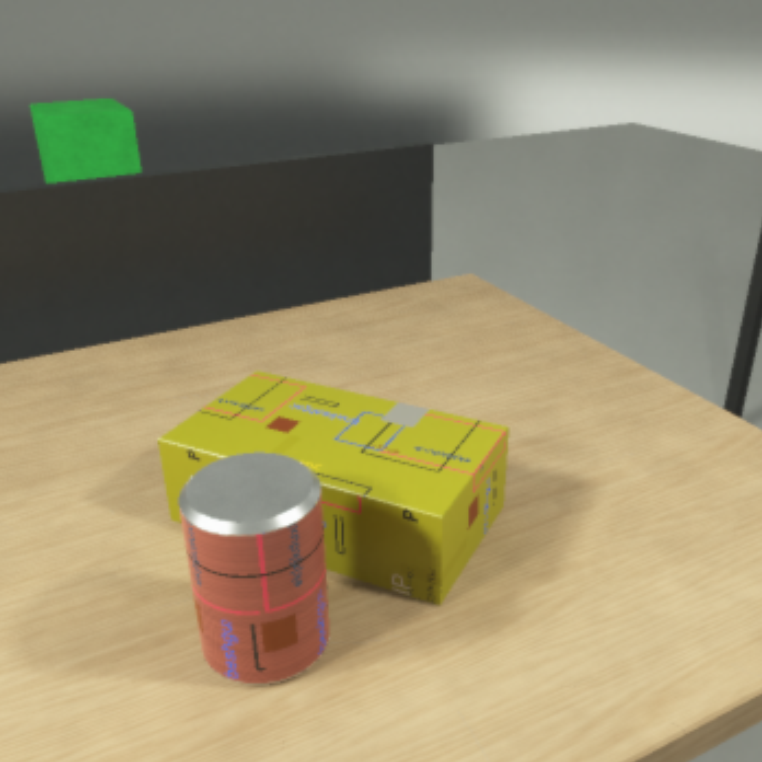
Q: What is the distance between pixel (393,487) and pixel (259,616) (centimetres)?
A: 12.0
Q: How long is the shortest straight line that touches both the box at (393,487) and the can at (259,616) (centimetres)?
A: 3.4
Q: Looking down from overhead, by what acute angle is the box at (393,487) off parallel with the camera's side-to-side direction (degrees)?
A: 27
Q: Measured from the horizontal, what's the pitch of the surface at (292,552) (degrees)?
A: 90
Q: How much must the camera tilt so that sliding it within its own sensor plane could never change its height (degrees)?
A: 63
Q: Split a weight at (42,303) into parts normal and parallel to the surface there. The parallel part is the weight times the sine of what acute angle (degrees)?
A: 90
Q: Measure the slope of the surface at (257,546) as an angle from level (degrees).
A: 90
